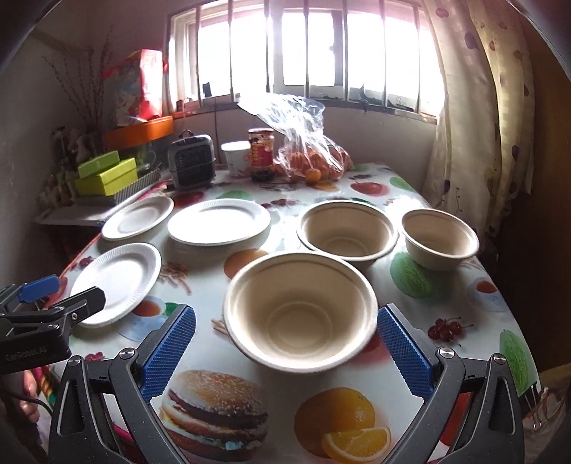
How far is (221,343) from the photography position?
7.50 inches

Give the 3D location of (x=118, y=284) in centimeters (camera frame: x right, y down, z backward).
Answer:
(-24.1, 6.0, -24.8)

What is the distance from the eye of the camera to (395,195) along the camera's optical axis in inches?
18.16

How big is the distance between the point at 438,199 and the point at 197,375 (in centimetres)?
85.8

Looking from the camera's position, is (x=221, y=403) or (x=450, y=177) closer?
(x=221, y=403)

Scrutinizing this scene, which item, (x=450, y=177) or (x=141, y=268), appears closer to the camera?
(x=141, y=268)

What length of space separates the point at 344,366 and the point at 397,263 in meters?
0.171

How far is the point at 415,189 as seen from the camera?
29.29 inches

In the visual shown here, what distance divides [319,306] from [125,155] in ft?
2.872

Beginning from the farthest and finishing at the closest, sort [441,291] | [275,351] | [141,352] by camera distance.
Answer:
[441,291]
[275,351]
[141,352]

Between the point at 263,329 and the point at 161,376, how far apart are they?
5.52 inches

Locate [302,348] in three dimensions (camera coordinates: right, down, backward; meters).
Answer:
(0.017, 0.098, -0.186)

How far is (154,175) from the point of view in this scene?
64.1 cm

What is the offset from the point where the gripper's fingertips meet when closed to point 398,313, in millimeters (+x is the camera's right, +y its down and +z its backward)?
(54, -2, 36)

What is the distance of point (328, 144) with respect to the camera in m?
0.558

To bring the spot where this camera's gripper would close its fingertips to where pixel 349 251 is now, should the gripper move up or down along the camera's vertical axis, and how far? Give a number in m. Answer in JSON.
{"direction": "up", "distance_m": 0.025}

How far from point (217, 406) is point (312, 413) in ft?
0.254

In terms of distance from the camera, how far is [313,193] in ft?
1.588

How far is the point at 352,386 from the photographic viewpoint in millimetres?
151

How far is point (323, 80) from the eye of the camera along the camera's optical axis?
68.3cm

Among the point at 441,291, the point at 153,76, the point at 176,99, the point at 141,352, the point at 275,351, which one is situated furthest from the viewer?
the point at 176,99

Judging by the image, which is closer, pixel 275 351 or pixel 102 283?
pixel 275 351

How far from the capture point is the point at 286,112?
1.772 feet

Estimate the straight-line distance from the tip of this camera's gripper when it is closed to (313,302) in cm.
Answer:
10.4

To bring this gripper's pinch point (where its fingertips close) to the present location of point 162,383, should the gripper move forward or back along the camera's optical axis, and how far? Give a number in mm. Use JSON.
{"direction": "back", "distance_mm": 63}

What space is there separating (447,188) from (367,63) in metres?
0.544

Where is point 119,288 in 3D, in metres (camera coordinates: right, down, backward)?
(-0.233, 0.065, -0.241)
